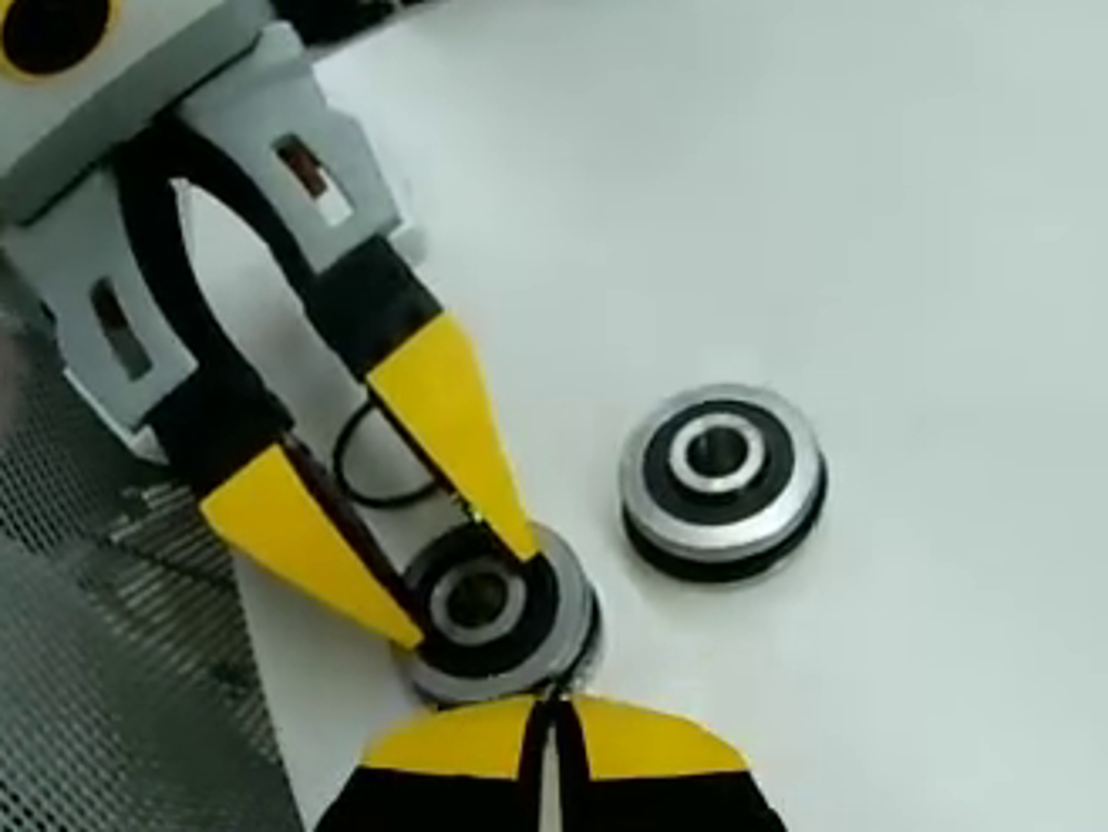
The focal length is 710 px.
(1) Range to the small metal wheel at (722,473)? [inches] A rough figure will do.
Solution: 5
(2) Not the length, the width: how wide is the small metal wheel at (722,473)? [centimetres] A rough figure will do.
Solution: 4
